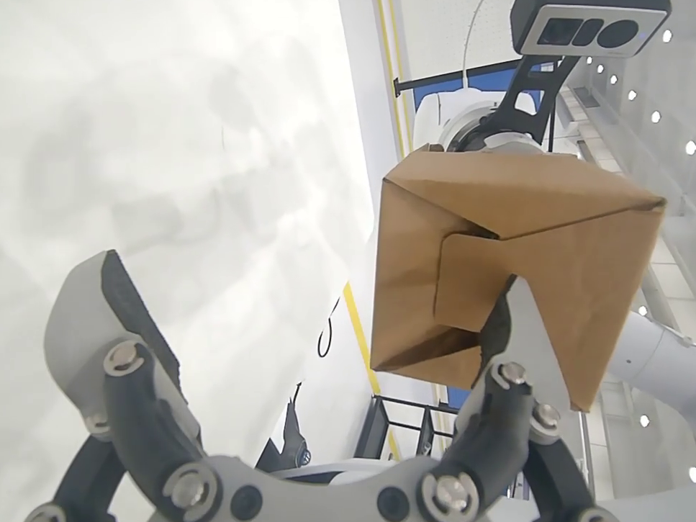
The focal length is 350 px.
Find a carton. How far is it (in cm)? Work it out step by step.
Pixel: (531, 235)
Endpoints: (378, 245), (634, 294)
Span in pixels = √((634 − 378)² + (294 − 245)²) = 261 px
Actual span ≈ 8.9 cm
Distance = focal length × actual span / span in pixels = 350 × 8.9 / 261 = 11.9 cm
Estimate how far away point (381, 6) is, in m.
2.504
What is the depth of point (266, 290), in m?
0.367
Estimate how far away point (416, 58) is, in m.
2.640
